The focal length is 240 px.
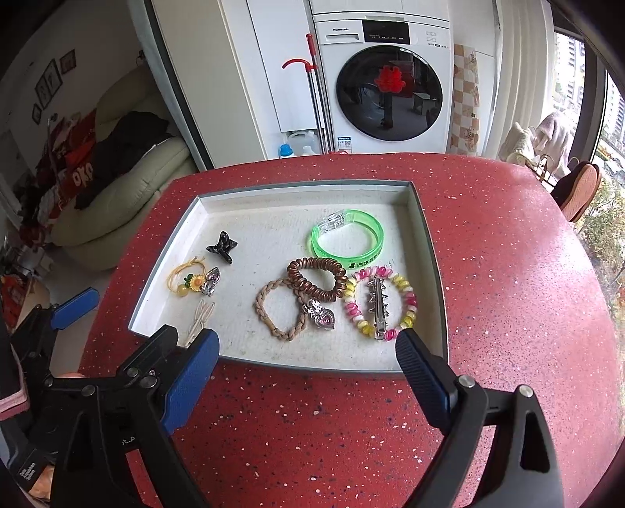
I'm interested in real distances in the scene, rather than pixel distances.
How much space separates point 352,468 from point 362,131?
1226 mm

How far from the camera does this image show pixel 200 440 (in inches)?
6.20

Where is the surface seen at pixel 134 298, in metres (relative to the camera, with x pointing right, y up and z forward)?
(-0.240, -0.044, 0.273)

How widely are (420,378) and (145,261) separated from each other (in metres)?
0.379

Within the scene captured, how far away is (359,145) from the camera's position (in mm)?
1088

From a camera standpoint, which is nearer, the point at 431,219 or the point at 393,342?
the point at 393,342

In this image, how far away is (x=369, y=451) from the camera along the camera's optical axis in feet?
0.452

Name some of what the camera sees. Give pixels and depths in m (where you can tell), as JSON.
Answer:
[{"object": "green translucent bangle", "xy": [347, 238]}, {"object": "braided tan band", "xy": [279, 311]}, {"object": "pink-and-yellow beaded bracelet", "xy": [409, 299]}, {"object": "brown spiral hair tie", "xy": [316, 279]}, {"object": "pink heart pendant", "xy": [322, 314], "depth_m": 0.205}]

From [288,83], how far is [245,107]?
337 millimetres

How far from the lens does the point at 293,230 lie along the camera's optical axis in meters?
0.280

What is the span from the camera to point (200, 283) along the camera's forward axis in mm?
249

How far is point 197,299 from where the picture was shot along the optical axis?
245 mm

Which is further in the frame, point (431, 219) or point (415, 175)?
point (415, 175)

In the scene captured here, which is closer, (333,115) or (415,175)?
(415,175)

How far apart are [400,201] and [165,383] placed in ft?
0.958

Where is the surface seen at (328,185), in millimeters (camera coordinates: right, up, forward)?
(28, 98, 279)

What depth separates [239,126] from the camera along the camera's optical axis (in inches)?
32.01

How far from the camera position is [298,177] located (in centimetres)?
35.8
